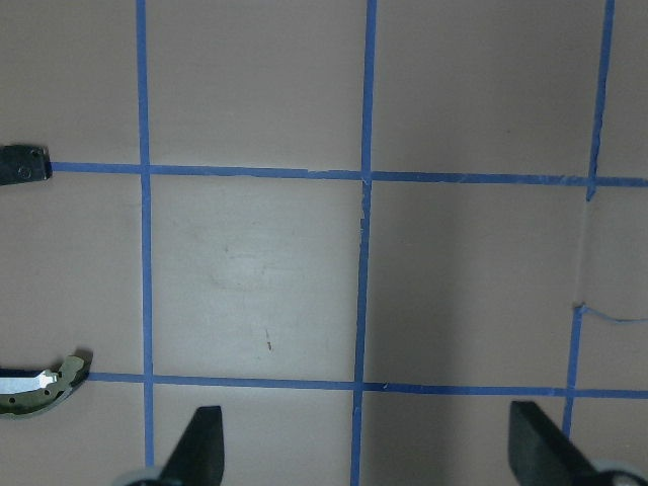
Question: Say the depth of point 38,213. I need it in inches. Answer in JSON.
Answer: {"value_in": 20.3}

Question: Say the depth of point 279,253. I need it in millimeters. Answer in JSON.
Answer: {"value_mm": 519}

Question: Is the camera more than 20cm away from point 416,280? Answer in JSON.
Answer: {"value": true}

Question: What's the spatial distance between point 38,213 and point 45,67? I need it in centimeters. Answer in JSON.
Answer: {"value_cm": 15.6}

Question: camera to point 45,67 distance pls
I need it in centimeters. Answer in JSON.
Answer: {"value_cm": 49.7}

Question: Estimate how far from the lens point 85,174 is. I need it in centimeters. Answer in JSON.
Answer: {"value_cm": 51.1}

